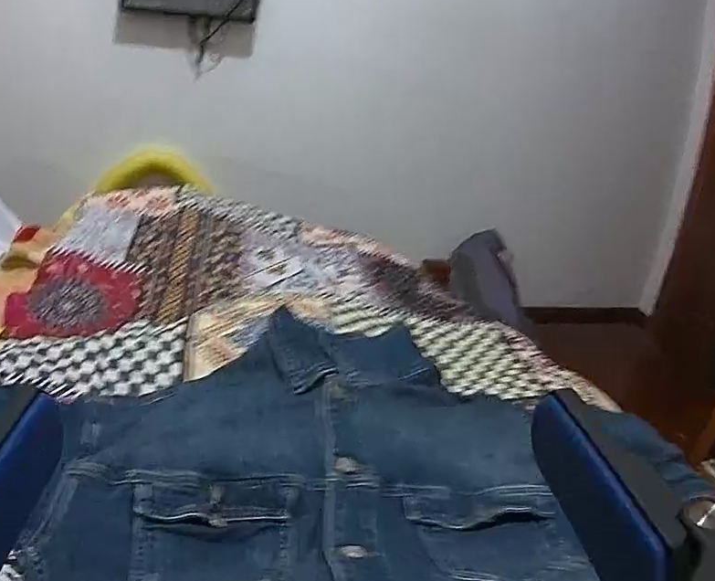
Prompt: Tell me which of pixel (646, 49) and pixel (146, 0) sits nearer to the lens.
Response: pixel (146, 0)

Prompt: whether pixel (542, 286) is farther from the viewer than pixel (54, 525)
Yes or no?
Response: yes

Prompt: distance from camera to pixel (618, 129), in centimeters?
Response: 205 cm

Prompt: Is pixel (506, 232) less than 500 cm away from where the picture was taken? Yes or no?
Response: yes

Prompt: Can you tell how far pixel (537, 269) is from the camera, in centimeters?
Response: 222 cm

